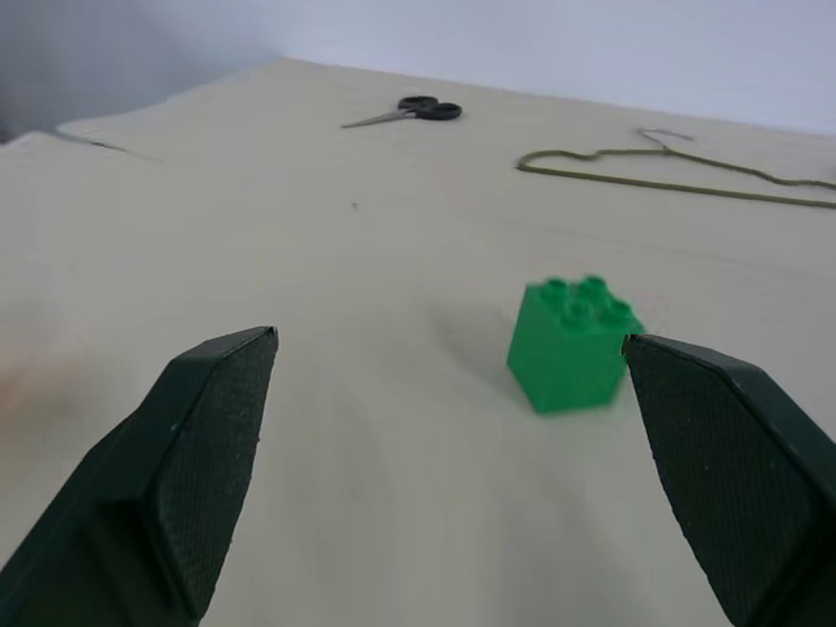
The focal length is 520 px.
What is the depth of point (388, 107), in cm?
53.0
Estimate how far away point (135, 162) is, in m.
0.351
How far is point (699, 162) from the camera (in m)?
0.449
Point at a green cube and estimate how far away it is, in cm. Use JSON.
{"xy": [571, 344], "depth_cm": 16.6}
